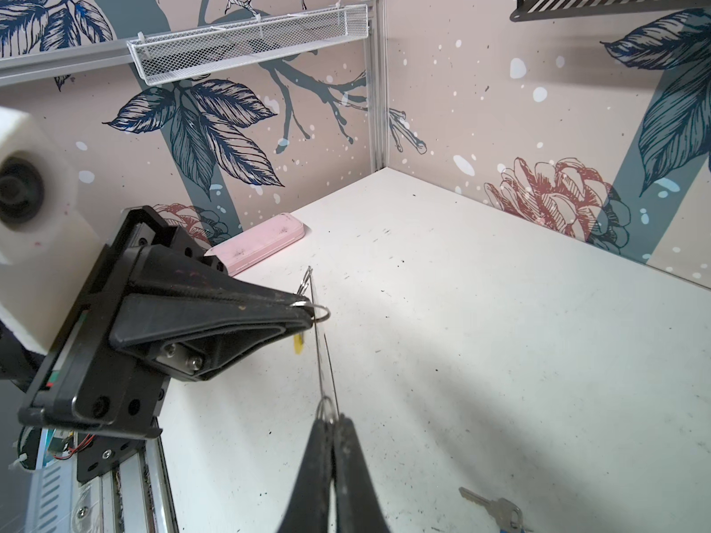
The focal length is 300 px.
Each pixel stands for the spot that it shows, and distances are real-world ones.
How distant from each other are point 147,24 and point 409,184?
2.023ft

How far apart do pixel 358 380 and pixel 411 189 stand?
510mm

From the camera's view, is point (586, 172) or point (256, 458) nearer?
point (256, 458)

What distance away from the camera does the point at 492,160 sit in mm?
676

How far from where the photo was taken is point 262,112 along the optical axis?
2.198ft

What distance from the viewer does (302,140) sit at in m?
0.760

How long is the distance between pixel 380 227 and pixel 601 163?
38.8 cm

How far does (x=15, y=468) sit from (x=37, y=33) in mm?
577

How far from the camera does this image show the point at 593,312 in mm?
455

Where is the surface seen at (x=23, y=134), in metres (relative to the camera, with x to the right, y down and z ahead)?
(-0.092, -0.034, 0.075)

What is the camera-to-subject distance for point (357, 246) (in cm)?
61.4

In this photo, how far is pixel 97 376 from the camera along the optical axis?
0.364ft

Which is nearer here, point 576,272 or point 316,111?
point 576,272

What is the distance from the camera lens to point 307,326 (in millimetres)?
141

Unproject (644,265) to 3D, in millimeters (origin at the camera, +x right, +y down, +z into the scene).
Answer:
(484, -3, 545)

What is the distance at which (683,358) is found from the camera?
39.4 centimetres

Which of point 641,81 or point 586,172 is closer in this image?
point 641,81

